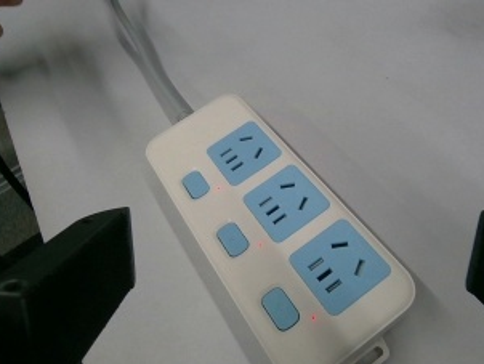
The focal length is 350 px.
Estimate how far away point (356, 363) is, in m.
0.160
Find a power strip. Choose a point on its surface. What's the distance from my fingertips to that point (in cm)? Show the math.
Where the fingertips would meet: at (291, 219), depth ≈ 11.2 cm
Power strip: at (319, 286), depth ≈ 15.5 cm
Ahead = object depth - fingertip depth = 15.5 - 11.2 = 4.3 cm
Right of the fingertips ≈ 1.6 cm
Down from the fingertips ≈ 3.3 cm
Distance = sqrt(ahead^2 + right^2 + down^2) = sqrt(4.3^2 + 1.6^2 + 3.3^2) = 5.7 cm
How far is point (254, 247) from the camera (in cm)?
17.1
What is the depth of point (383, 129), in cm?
22.3
